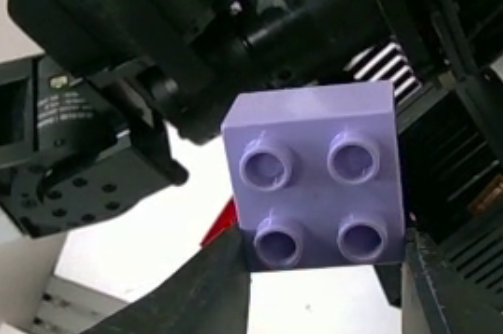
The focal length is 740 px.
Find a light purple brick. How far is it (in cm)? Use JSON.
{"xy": [313, 174], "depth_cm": 13.6}
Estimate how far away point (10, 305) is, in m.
0.872
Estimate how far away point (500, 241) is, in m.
0.397
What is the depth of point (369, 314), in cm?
55.4
